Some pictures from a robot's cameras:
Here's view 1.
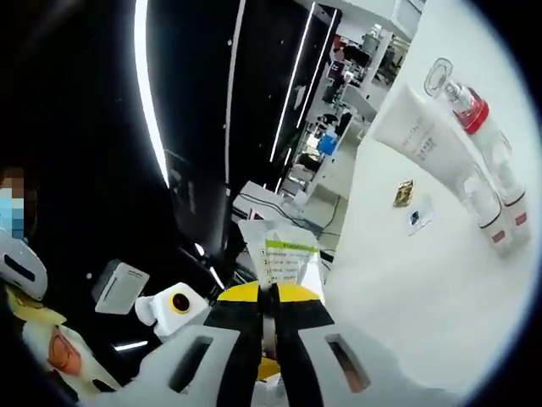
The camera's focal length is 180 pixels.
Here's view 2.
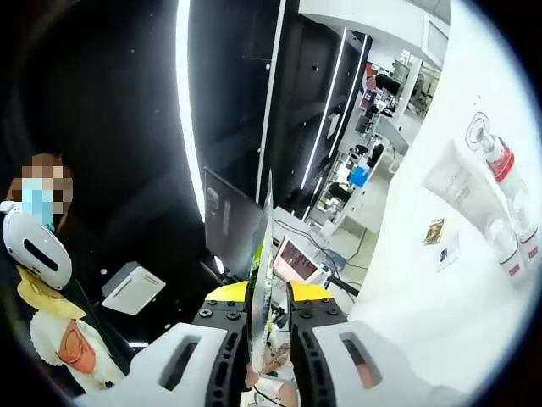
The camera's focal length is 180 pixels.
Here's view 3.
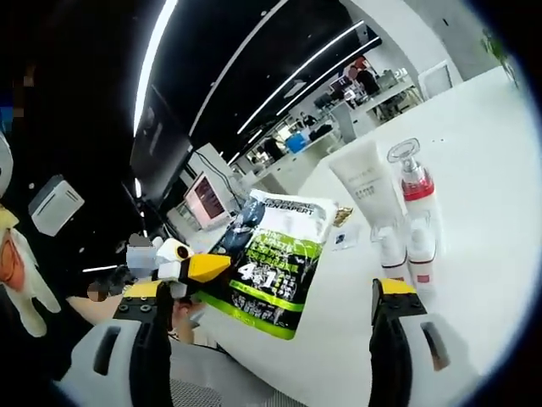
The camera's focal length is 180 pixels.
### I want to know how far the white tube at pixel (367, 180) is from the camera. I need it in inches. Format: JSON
{"result_in": 6.7}

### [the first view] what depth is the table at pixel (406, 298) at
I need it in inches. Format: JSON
{"result_in": 7.2}

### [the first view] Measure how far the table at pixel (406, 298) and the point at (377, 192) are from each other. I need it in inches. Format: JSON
{"result_in": 14.9}

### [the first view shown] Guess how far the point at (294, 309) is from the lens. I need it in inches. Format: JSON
{"result_in": 3.0}

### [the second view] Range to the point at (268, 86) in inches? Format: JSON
{"result_in": 96.6}

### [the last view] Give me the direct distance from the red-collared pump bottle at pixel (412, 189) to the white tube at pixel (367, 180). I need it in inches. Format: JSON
{"result_in": 2.0}

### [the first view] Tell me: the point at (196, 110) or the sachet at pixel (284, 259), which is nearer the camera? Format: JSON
{"result": "sachet at pixel (284, 259)"}

